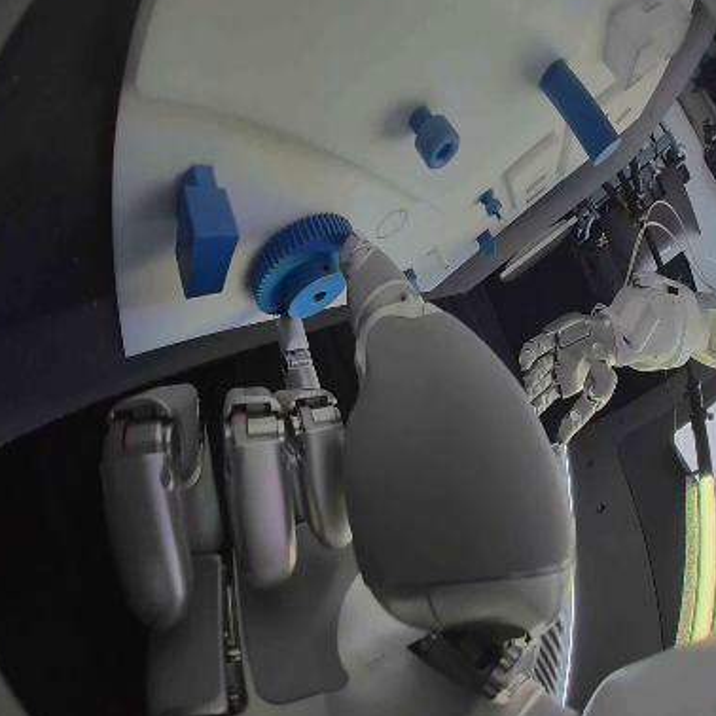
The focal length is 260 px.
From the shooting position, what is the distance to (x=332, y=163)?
8.7cm

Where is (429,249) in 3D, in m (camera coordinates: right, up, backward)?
(0.066, 0.082, -0.225)

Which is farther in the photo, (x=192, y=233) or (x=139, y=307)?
(x=139, y=307)

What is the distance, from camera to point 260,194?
0.268ft

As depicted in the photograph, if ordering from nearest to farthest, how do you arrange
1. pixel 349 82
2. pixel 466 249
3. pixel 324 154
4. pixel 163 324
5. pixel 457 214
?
pixel 349 82
pixel 324 154
pixel 163 324
pixel 457 214
pixel 466 249

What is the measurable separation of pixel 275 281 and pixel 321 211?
3.3cm

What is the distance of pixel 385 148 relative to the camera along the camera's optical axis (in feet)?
0.25

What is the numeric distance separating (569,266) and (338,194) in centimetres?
253.9

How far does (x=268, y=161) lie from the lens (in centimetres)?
7.2

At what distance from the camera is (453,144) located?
67 millimetres

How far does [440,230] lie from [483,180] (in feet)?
0.17

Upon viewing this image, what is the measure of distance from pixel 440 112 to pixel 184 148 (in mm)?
82

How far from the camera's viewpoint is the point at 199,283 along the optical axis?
0.06m

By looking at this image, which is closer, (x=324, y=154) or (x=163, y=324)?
(x=324, y=154)

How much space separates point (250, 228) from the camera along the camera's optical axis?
3.65 inches

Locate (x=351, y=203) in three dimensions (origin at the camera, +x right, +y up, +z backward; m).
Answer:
(-0.003, 0.060, -0.115)

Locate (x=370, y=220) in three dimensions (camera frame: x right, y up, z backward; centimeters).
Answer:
(0.7, 6.2, -13.6)

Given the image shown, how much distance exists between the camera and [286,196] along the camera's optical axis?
90mm

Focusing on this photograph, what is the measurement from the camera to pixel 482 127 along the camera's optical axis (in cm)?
8.8

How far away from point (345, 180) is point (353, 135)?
3.5 centimetres

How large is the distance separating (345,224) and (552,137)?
17.2 centimetres

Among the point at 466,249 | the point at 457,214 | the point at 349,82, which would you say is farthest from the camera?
the point at 466,249

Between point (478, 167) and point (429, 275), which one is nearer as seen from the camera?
point (478, 167)
